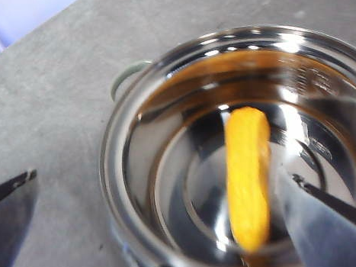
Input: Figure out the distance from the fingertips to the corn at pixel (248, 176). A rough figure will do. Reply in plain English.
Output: Straight-line range from the fingertips to the corn at pixel (248, 176): 18 cm.
